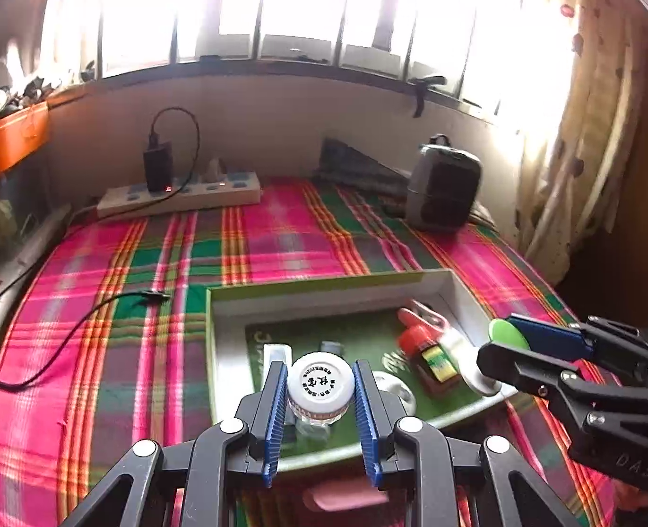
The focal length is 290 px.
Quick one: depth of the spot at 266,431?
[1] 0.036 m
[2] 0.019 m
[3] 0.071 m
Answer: [3] 0.071 m
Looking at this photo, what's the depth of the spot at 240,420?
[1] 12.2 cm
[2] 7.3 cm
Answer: [2] 7.3 cm
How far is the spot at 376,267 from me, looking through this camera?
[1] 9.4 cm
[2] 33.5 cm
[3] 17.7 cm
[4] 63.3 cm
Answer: [2] 33.5 cm
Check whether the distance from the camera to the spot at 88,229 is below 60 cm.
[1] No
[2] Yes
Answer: [2] Yes
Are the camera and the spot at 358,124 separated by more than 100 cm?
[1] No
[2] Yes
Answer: [1] No
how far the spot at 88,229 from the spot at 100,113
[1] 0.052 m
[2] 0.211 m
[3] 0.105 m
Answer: [2] 0.211 m
